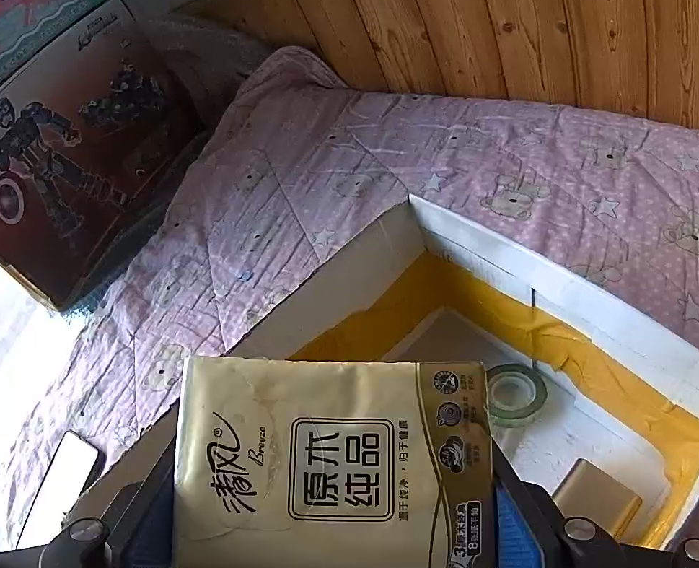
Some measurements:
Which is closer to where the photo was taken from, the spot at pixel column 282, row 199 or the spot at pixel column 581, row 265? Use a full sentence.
In the comparison between the spot at pixel column 282, row 199 and the spot at pixel column 581, row 265, the closer to the camera is the spot at pixel column 581, row 265.
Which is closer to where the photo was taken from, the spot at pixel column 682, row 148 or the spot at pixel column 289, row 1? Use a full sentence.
In the comparison between the spot at pixel column 682, row 148 and the spot at pixel column 289, row 1, the closer to the camera is the spot at pixel column 682, row 148.
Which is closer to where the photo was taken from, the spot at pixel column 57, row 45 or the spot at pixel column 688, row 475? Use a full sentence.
In the comparison between the spot at pixel column 57, row 45 and the spot at pixel column 688, row 475, the closer to the camera is the spot at pixel column 688, row 475.
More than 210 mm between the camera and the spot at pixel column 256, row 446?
no
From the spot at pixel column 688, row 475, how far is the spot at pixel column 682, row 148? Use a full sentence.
The real-world distance between the spot at pixel column 688, row 475 and the spot at pixel column 682, row 148 is approximately 358 mm.
